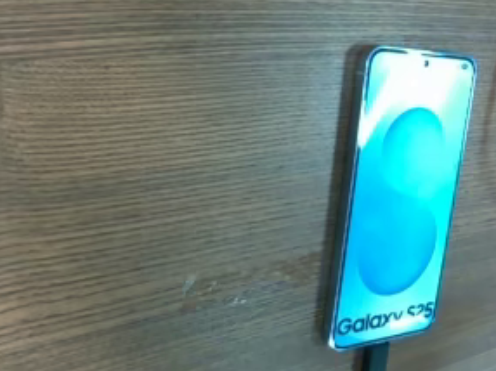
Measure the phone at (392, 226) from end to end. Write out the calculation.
Real size ≈ 14.4 cm
Edges: (374, 341), (422, 51)
Size in pixels = √((422 − 374)² + (341 − 51)²) = 294 px
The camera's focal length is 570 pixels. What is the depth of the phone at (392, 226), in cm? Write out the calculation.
Distance = focal length × real size / size in pixels = 570 × 14.4 / 294 = 27.9 cm
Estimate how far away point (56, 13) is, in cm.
18.7
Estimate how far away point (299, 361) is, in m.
0.27
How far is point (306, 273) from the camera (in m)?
0.26
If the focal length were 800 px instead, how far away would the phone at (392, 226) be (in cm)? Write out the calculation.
Distance = focal length × real size / size in pixels = 800 × 14.4 / 294 = 39.2 cm
